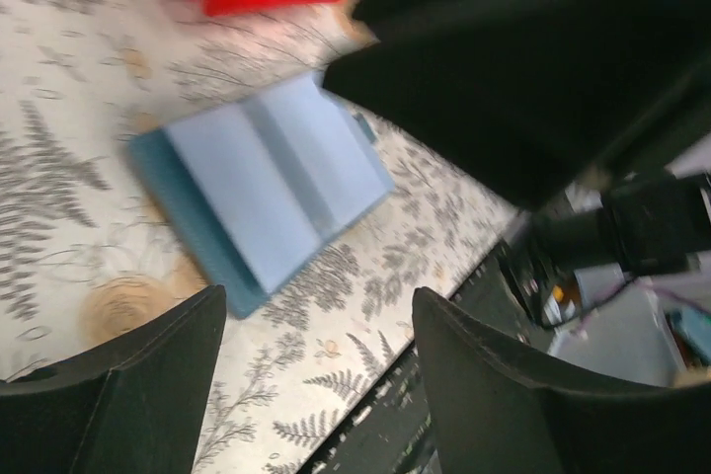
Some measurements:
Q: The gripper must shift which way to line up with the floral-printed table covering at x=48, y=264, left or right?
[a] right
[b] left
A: b
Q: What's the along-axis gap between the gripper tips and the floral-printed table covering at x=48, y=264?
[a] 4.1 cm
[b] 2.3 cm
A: b
